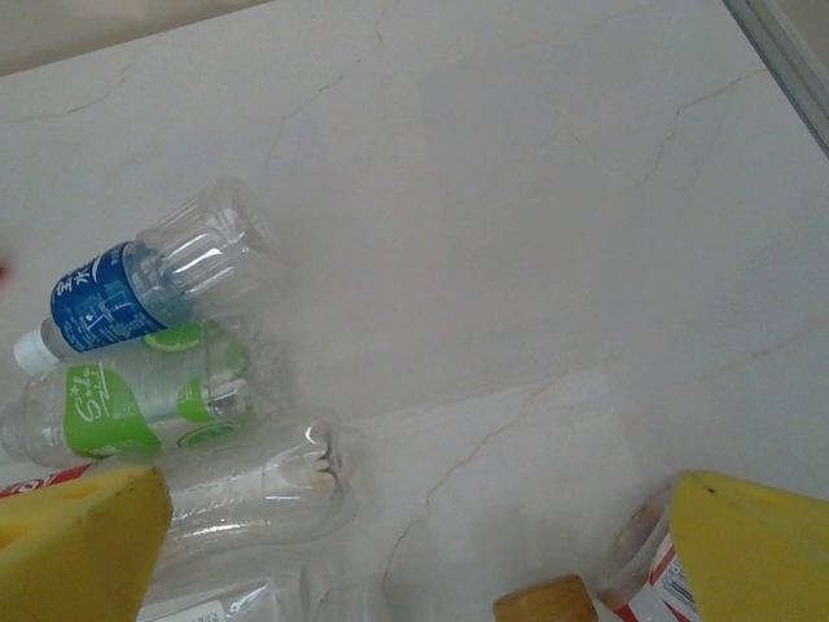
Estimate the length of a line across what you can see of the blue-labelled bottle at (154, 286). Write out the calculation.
True size ≈ 16.2 cm
Edge pixels: (23, 368), (261, 221)
Apparent size = √((261 - 23)² + (368 - 221)²) = 280 px
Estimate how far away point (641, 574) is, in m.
0.18
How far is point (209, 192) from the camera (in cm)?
27.5
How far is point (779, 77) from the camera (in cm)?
33.4
